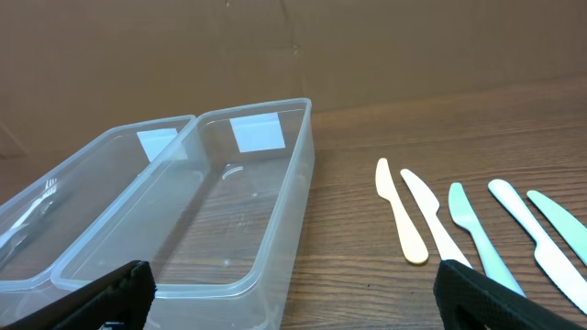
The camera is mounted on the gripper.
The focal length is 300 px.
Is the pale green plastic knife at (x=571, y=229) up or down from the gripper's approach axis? Down
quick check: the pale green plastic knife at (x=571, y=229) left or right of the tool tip Right
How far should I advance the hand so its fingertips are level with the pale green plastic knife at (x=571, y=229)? 15.5 centimetres
